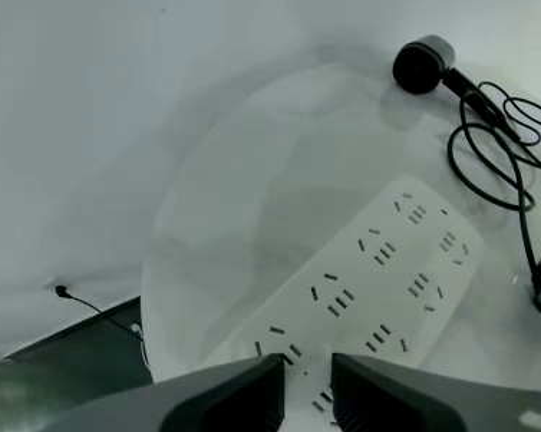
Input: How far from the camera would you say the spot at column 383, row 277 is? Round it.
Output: Depth: 11 centimeters.
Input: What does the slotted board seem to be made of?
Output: White plastic
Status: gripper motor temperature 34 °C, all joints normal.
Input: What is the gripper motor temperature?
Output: The gripper motor temperature is 34 °C.
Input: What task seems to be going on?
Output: The gripper seems to be working over a flat board with groups of short slots, though the exact task isn't clear.
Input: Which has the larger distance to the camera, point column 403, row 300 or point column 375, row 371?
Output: I think point column 403, row 300.
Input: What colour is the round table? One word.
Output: White
